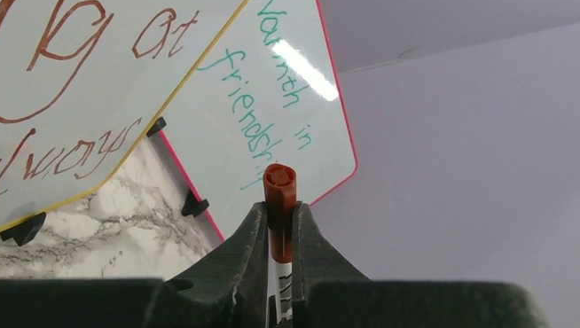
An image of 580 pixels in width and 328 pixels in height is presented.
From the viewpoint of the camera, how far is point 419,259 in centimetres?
73.1

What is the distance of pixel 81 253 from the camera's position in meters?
0.38

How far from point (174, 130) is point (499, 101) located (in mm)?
670

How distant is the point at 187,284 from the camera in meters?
0.07

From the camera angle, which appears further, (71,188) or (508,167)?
(508,167)

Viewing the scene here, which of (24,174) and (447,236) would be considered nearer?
(24,174)

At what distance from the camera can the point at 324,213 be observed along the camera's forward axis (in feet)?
2.65

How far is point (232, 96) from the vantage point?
555mm

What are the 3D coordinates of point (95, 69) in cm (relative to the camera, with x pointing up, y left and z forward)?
(5.4, 11.2, 22.2)

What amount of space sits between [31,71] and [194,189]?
1.319 ft

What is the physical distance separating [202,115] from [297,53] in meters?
0.17

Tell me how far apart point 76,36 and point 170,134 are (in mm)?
342

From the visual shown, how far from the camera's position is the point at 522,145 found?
2.487 ft

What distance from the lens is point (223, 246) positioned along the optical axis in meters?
0.10

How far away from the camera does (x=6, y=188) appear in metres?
0.24

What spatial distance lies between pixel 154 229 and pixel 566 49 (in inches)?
35.25

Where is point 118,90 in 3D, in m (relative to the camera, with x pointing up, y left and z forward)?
(0.050, 0.116, 0.262)

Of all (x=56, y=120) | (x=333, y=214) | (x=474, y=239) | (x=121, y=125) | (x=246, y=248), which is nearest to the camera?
(x=246, y=248)

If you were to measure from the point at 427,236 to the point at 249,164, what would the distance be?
385mm

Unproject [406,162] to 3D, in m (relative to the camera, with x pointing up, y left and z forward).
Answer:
(0.003, -0.246, 0.803)

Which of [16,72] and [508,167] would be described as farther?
[508,167]

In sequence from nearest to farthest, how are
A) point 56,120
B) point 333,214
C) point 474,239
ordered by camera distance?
point 56,120 < point 474,239 < point 333,214

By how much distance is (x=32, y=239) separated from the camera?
12.26 inches
